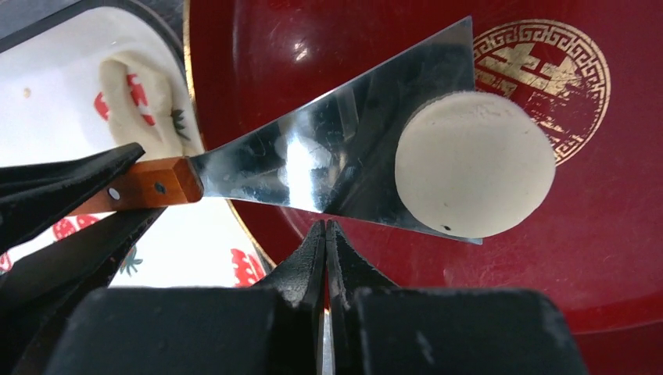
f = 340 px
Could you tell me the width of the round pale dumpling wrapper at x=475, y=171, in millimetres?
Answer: 49
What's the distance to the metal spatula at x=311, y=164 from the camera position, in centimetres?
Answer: 14.2
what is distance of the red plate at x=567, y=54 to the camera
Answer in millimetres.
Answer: 135
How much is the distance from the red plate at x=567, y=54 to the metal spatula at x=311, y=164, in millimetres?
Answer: 113
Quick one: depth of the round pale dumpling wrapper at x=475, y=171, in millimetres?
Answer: 112
